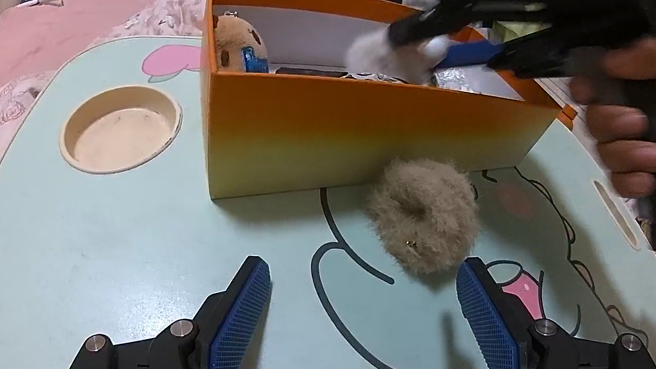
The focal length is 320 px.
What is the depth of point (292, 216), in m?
0.150
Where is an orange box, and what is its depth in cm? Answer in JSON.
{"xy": [363, 137], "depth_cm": 15.1}
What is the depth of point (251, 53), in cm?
16.5
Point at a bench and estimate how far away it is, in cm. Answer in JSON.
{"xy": [101, 248], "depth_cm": 9.7}
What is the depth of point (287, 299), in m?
0.118
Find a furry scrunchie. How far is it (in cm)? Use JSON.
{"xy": [423, 219], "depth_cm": 14.0}
